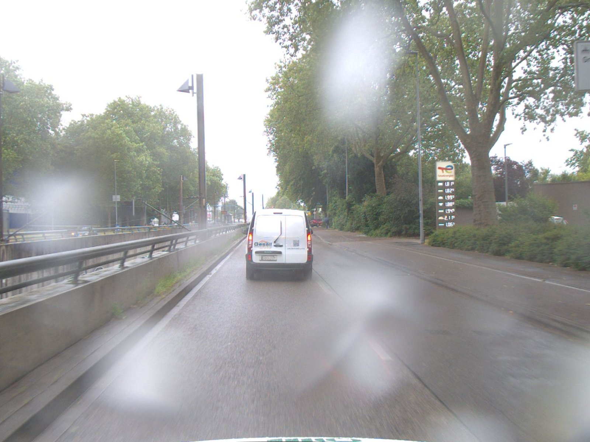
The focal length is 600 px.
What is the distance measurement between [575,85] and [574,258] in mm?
4499

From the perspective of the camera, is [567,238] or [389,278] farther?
[567,238]

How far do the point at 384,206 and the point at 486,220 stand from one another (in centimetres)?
2032

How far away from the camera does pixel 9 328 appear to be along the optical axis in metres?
4.87

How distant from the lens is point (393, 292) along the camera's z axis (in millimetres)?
13102

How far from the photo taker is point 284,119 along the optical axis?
46116 millimetres

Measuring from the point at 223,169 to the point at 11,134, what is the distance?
57.5 m

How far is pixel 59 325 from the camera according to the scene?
5956 mm

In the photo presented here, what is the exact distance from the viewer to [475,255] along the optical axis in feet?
73.4

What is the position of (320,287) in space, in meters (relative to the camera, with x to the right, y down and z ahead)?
(0.61, 1.51, 14.16)

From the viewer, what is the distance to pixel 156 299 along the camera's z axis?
34.6 feet

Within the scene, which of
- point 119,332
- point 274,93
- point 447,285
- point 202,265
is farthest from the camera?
point 274,93

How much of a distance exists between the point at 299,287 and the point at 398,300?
3391 millimetres

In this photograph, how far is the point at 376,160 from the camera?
167ft

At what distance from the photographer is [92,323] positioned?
7.19 meters

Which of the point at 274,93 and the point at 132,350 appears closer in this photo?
the point at 132,350

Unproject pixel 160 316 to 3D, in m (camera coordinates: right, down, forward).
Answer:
(-2.03, 1.38, 8.97)

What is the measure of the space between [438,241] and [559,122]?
14934 mm

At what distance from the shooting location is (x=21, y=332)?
16.6 feet

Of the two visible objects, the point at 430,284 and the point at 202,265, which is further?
the point at 202,265

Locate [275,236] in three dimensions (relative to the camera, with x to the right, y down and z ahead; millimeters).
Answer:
(-487, 369, 14576)

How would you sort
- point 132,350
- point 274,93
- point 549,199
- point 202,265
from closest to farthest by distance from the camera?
1. point 132,350
2. point 202,265
3. point 549,199
4. point 274,93

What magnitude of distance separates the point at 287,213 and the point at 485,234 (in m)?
11.9
